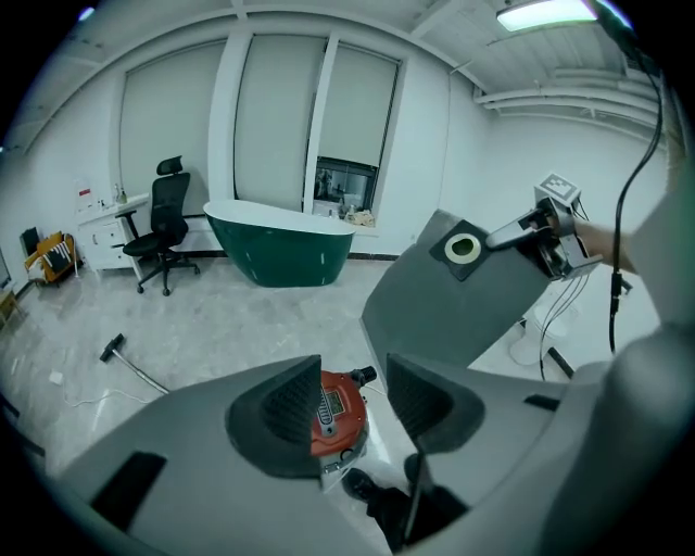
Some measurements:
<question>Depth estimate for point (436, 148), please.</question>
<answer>1556 millimeters</answer>
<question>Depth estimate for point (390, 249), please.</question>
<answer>2200 millimeters</answer>
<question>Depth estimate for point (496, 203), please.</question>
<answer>1666 millimeters</answer>
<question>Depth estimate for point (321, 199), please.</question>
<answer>1891 millimeters</answer>
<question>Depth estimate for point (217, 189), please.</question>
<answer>1312 millimeters</answer>
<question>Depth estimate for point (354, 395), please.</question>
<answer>389 millimeters</answer>
